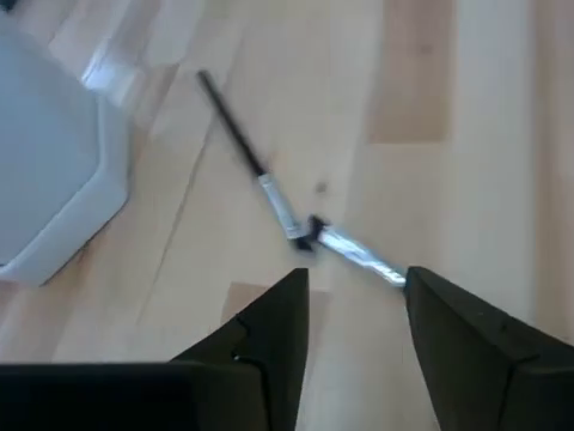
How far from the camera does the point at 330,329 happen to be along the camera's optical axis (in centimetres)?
15.1

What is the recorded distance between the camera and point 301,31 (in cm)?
24.0

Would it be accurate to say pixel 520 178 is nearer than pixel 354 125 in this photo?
Yes

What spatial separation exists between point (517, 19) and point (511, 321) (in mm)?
182

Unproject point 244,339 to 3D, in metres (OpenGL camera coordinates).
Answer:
(-0.007, -0.021, -0.065)

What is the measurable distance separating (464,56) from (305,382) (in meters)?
0.170

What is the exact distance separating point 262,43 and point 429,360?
8.75 inches

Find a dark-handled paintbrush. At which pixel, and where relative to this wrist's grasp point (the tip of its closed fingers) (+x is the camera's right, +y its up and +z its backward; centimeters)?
(242, 137), offset (-4.6, 6.3, -10.8)

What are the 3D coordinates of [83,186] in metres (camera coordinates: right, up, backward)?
(-0.104, 0.015, -0.209)

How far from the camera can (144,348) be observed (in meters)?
0.180

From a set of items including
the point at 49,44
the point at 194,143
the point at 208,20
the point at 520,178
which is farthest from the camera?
the point at 49,44

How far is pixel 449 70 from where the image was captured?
0.186 meters

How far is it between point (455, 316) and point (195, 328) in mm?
129

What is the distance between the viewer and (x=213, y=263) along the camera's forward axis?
18.7 cm

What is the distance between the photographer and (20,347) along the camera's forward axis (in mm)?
208

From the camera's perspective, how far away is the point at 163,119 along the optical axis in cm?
25.0

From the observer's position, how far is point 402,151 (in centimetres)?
17.5

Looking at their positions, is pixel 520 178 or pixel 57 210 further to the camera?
pixel 57 210
